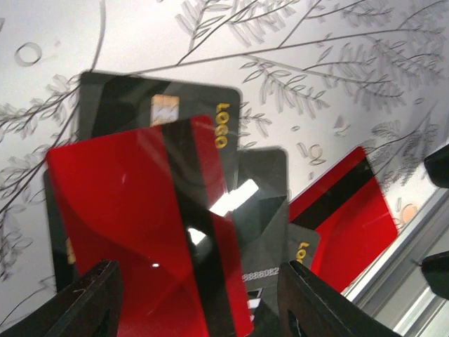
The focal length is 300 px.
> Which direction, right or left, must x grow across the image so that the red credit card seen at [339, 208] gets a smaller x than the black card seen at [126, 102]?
Left
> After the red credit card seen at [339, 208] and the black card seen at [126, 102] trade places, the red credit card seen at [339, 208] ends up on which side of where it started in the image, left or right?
Left
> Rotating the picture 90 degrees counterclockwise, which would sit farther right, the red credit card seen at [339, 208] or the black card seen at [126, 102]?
The red credit card
